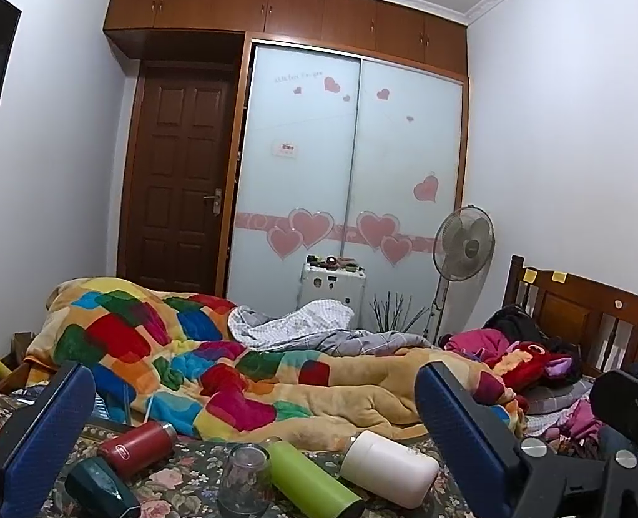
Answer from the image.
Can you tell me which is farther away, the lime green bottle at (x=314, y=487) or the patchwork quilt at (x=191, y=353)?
The patchwork quilt.

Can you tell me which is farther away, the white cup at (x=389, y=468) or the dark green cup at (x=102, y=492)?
The white cup.

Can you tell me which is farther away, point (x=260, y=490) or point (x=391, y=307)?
Point (x=391, y=307).

